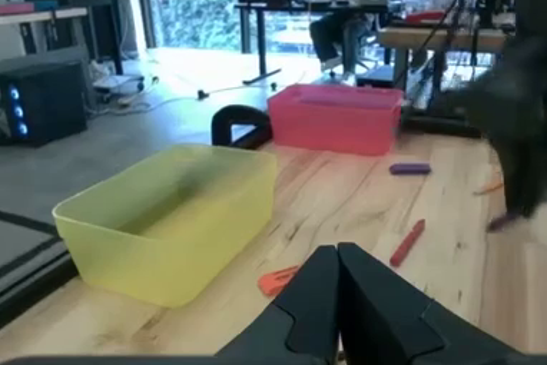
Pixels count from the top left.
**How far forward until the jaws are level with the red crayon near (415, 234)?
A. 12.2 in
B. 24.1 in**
A.

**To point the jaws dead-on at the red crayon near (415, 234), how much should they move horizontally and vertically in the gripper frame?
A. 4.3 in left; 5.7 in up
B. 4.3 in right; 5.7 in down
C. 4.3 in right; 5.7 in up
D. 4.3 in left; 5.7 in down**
B.

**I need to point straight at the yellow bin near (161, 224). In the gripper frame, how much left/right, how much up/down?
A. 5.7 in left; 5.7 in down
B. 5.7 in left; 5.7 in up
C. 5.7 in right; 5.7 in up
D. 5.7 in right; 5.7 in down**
A.

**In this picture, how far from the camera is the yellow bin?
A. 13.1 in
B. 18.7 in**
B.

